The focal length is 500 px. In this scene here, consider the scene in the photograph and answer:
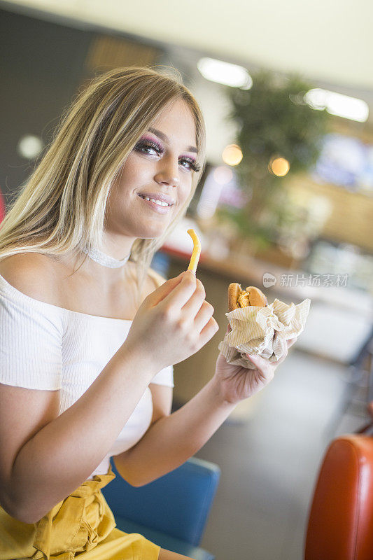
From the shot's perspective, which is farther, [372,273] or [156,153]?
[372,273]

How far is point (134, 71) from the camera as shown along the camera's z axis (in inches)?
31.7

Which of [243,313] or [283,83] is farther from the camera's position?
[283,83]

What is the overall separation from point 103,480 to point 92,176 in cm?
52

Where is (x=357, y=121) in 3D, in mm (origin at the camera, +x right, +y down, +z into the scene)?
(2127, -1975, 6211)

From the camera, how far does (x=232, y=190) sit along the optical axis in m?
6.47

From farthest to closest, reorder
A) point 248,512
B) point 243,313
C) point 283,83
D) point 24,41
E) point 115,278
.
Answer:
point 283,83 → point 248,512 → point 24,41 → point 115,278 → point 243,313

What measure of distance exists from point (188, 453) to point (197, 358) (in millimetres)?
193

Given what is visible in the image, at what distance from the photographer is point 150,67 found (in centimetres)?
88

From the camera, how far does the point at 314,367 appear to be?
4785 mm

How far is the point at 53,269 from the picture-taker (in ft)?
2.58

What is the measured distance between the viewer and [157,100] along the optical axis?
78 cm

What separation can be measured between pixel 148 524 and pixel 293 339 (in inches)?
23.9

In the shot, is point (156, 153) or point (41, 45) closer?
point (156, 153)

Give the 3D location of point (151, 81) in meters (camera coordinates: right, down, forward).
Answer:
(-0.06, -0.32, 0.80)

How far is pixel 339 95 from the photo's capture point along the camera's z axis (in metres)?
2.80

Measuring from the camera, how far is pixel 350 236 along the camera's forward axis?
685 cm

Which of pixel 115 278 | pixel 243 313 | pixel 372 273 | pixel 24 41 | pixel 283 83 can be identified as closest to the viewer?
pixel 243 313

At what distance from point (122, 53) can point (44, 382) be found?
124cm

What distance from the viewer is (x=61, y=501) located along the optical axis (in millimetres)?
762

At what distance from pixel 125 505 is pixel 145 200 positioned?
71 cm

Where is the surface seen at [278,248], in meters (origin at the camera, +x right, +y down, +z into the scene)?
(0.68, -0.23, 3.70)

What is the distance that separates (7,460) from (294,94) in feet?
7.54
